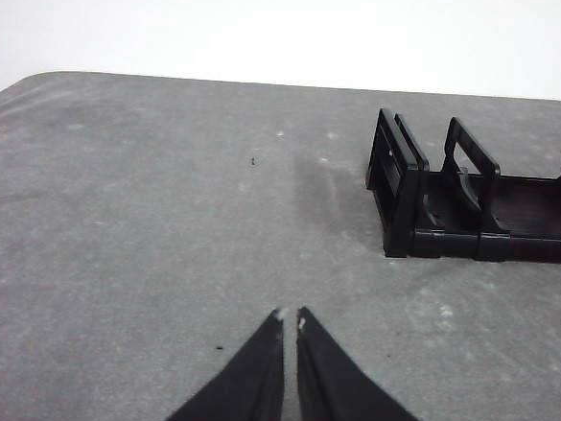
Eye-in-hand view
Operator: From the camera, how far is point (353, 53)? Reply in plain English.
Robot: Approximately 69.0 centimeters.
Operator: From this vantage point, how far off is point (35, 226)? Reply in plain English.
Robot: The depth is 35.0 centimeters.
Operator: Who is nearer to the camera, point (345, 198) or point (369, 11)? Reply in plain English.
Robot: That would be point (345, 198).
